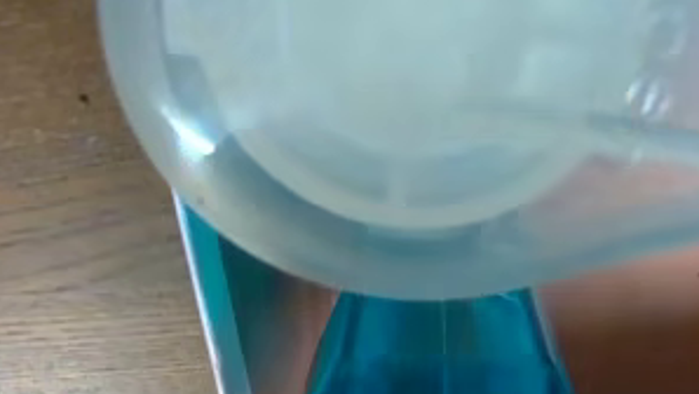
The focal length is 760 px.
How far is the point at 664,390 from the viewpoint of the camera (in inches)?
8.86

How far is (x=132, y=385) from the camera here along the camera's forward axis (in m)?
0.25

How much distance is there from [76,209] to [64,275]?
22mm

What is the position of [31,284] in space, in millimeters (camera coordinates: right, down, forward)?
(-95, 26, 244)

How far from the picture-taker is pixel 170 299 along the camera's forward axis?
0.24 metres

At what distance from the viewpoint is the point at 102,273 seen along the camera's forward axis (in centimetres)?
24.0

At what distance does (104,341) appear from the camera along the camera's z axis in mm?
247

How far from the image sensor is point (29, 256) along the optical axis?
0.24 m

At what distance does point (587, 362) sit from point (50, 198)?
0.17m

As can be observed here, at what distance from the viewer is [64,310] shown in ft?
0.81

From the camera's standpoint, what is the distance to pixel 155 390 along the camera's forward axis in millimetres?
250

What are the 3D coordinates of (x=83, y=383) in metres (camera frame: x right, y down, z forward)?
(-0.083, 0.059, 0.253)

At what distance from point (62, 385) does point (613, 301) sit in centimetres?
17.4

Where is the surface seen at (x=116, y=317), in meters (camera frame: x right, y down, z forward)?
(-0.070, 0.037, 0.244)

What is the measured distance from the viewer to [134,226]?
234mm

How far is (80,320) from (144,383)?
0.091ft
